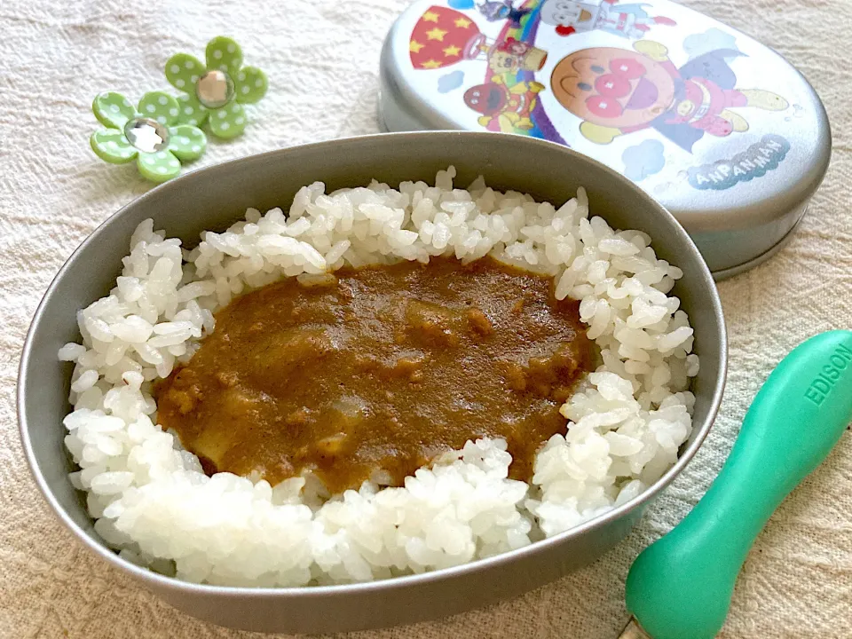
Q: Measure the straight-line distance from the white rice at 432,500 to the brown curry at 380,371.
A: Approximately 2.9 cm.
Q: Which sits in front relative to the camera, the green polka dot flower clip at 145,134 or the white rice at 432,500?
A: The white rice.
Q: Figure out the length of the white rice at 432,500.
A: Approximately 11.7 cm.
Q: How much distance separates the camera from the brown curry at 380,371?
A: Approximately 23.8 cm.
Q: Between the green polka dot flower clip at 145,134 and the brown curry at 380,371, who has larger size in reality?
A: The brown curry.
